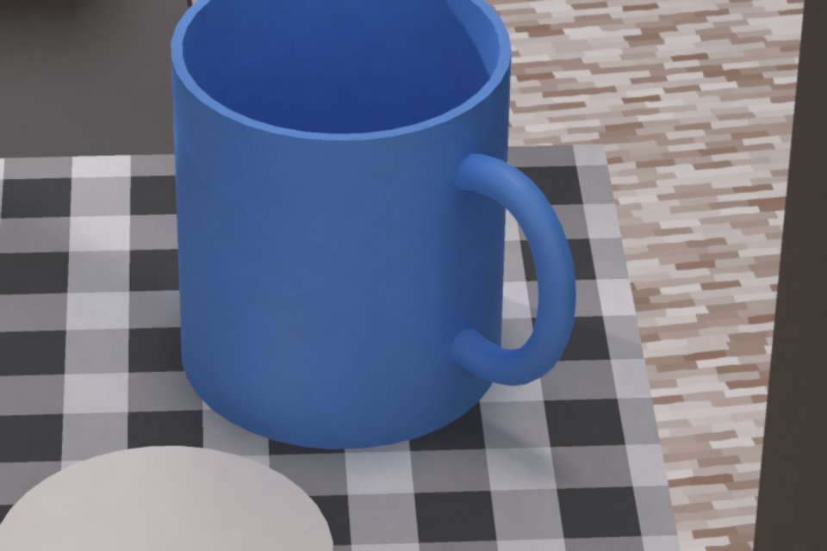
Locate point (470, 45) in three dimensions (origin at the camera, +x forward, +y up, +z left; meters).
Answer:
(0.940, 0.064, -0.016)

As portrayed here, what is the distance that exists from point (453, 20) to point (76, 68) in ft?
0.62

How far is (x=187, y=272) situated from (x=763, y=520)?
3.164 ft

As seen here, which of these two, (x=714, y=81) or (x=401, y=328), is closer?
(x=401, y=328)

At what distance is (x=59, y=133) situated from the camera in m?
1.06

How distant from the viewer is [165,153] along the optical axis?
105.3 cm

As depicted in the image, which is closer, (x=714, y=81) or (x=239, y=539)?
(x=239, y=539)

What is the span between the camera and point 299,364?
3.020 ft

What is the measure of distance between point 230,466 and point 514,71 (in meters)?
1.64

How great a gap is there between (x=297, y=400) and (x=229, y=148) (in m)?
0.08

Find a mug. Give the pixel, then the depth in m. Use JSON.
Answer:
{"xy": [352, 228], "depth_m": 0.893}

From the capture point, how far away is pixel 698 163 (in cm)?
245.1

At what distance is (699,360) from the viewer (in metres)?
2.26

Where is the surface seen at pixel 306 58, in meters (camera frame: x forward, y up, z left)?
(0.964, 0.061, 0.030)

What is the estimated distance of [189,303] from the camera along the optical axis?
0.94 meters

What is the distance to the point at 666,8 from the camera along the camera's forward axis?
262.2 cm

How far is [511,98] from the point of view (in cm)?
251.7
